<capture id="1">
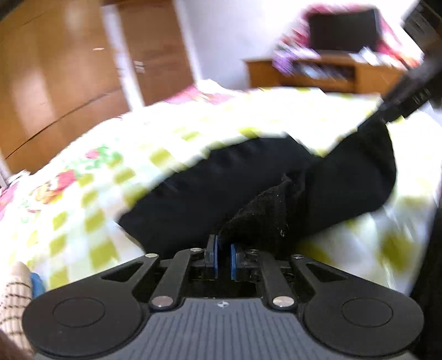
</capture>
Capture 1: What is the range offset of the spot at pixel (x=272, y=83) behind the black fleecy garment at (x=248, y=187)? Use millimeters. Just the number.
1030
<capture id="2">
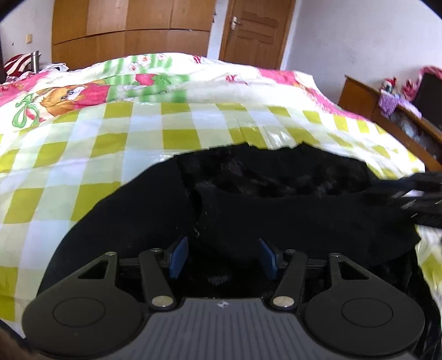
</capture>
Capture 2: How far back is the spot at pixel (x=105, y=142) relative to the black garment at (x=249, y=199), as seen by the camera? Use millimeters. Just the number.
40
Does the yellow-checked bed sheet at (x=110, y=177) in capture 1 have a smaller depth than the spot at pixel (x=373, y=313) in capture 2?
No.
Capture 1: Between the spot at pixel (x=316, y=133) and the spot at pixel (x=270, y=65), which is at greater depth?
spot at pixel (x=270, y=65)
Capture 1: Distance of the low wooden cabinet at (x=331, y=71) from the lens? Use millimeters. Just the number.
1006
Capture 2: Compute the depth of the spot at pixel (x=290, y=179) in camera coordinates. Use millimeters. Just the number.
276
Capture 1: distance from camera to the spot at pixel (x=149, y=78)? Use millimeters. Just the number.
2469
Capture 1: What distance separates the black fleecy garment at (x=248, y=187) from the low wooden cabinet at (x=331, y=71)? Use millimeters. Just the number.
1189
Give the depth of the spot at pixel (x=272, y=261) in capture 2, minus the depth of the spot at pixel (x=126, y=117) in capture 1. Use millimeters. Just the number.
-969
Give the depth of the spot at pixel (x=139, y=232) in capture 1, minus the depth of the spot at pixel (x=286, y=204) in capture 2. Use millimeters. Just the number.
105
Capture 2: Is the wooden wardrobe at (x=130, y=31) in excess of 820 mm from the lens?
Yes.
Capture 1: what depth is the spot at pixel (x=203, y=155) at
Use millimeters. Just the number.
501
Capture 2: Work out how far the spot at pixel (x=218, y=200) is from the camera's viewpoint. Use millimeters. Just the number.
219
